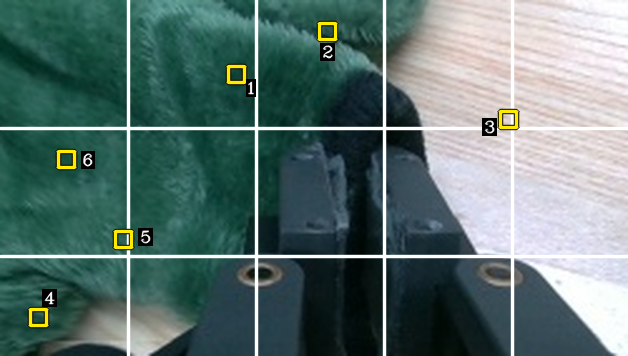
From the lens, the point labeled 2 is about 12cm away.
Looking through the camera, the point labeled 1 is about 10cm away.
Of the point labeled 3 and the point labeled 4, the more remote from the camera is the point labeled 3.
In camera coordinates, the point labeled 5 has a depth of 10cm.
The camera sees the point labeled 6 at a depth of 11cm.
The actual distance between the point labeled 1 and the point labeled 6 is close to 4cm.
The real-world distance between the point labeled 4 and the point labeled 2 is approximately 8cm.
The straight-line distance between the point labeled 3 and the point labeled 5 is 9cm.
